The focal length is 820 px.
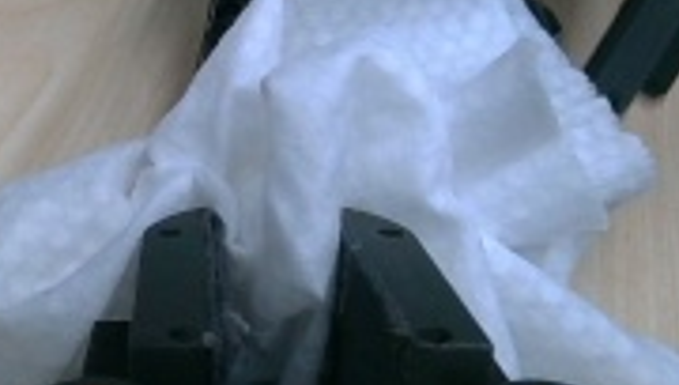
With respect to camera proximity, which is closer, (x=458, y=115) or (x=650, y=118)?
(x=458, y=115)

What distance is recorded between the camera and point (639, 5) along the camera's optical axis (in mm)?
155

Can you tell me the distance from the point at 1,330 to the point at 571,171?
0.07m

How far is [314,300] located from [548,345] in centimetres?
2.7

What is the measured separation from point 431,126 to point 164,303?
0.04m

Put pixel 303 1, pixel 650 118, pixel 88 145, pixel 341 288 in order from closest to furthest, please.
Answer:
1. pixel 341 288
2. pixel 303 1
3. pixel 88 145
4. pixel 650 118

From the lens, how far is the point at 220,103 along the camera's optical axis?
0.10m

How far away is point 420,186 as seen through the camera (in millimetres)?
96

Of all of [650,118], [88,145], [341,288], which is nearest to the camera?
[341,288]

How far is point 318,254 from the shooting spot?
0.297ft

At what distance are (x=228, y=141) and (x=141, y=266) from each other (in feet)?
0.07

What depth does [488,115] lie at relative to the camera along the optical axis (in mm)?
107

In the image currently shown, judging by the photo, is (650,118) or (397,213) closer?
(397,213)

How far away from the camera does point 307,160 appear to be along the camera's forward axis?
3.62 inches

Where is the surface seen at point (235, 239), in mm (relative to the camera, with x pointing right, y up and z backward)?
(-12, -6, -95)

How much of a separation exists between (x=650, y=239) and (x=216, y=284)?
0.13 m

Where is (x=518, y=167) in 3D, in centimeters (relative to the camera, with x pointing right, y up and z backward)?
(2.1, 0.3, -10.4)

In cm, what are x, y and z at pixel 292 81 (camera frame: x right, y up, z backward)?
(-0.6, 1.3, -9.4)

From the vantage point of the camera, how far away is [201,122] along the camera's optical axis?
98 millimetres

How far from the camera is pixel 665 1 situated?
154 millimetres

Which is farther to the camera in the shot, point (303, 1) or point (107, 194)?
point (303, 1)

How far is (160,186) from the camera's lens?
0.307 ft
